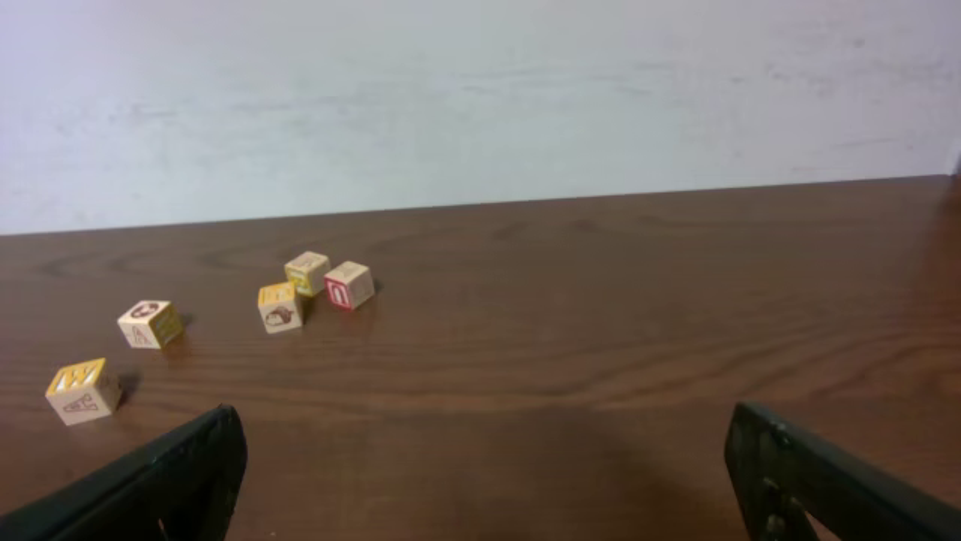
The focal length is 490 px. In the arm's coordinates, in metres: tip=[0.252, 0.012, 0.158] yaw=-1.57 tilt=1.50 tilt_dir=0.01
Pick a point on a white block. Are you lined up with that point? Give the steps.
White block: pixel (152, 322)
Where the gripper would land if it went straight down: below the picture
Gap right in the picture: about -0.282 m
Gap up in the picture: about 0.256 m
Picture right, in the arm's axes = (cos(yaw), sin(yaw)) = (cos(-1.57), sin(-1.57)) = (0.001, -1.000)
Picture up, in the arm's axes = (-sin(yaw), cos(yaw)) = (1.000, 0.001)
Move = gap right * picture right + gap up * picture up = -0.282 * (0.001, -1.000) + 0.256 * (1.000, 0.001) = (0.256, 0.282) m
Target = tip + move = (0.252, 0.012) + (0.256, 0.282) = (0.508, 0.294) m
Distance to move = sqrt(0.256^2 + 0.282^2) = 0.381 m
Lined up (within 0.02 m)? 0.381 >= 0.02, so no
